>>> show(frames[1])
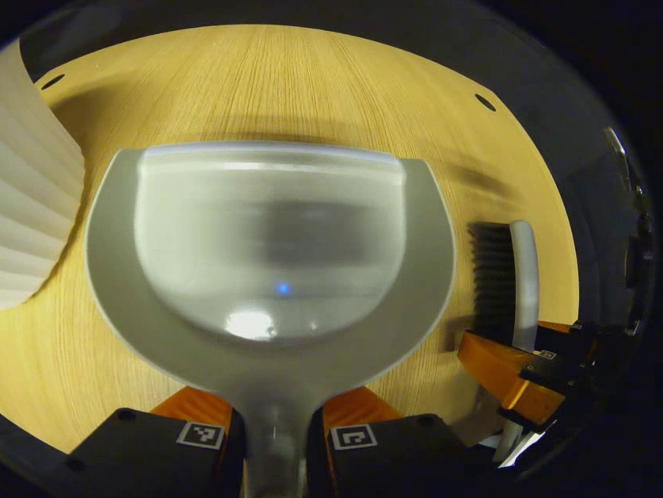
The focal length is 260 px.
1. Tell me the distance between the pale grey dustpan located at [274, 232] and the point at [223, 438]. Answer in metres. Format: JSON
{"value_m": 0.123}
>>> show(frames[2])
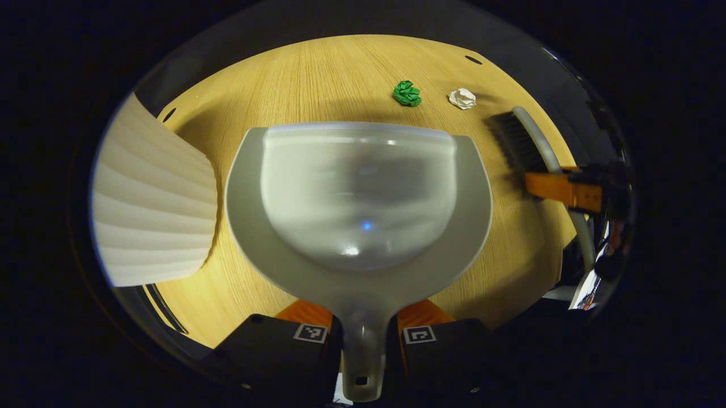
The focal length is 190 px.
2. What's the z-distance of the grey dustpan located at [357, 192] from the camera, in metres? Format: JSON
{"value_m": 0.149}
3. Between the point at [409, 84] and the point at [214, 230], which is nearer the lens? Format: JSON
{"value": "point at [214, 230]"}
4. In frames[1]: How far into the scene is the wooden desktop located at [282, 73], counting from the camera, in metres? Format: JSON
{"value_m": 0.222}
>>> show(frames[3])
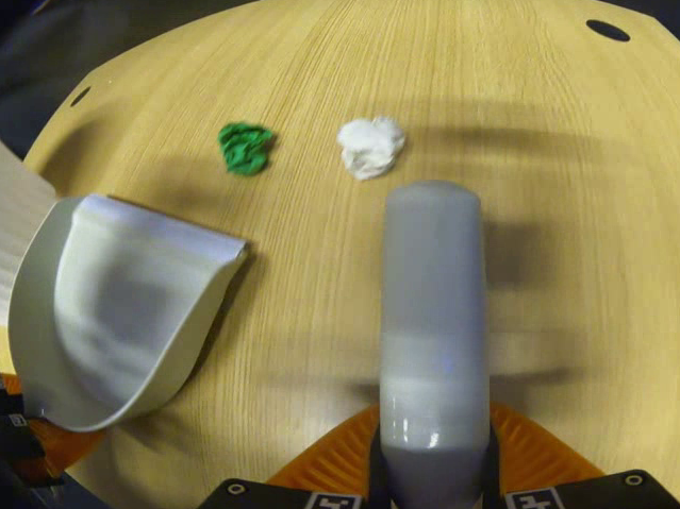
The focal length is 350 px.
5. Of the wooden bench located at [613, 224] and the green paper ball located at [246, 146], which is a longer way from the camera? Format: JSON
{"value": "green paper ball"}
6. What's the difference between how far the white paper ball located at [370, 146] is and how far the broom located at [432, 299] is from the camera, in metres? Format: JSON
{"value_m": 0.067}
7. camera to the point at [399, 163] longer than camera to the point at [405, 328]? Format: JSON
{"value": true}
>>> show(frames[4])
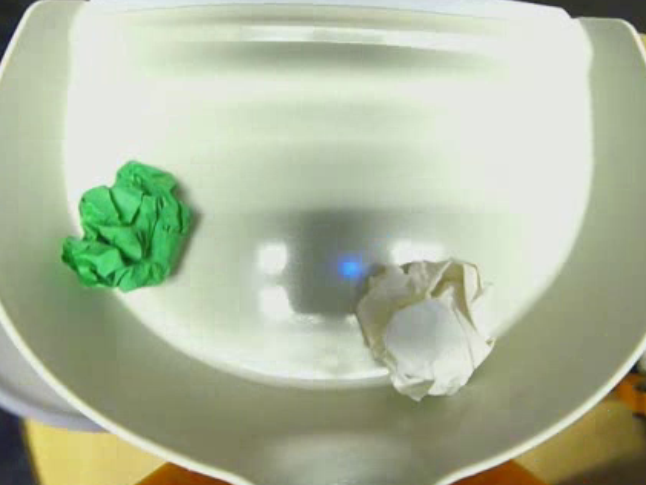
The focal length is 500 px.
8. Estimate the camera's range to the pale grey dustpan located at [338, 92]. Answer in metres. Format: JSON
{"value_m": 0.151}
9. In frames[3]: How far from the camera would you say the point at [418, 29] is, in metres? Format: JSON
{"value_m": 0.239}
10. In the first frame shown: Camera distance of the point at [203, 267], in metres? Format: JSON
{"value_m": 0.131}
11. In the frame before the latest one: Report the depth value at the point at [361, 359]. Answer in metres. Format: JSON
{"value_m": 0.165}
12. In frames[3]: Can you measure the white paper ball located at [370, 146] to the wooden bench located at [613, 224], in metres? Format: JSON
{"value_m": 0.150}
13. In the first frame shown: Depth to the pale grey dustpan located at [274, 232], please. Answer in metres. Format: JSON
{"value_m": 0.146}
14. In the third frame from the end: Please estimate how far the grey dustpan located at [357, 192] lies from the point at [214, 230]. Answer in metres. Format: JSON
{"value_m": 0.154}
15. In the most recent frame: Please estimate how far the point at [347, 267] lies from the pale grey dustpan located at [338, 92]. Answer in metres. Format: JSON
{"value_m": 0.063}
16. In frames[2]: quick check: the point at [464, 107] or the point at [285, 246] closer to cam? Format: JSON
{"value": "point at [285, 246]"}
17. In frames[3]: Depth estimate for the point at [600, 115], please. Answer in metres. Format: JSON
{"value_m": 0.171}
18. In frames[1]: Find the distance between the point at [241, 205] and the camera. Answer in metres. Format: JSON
{"value_m": 0.142}
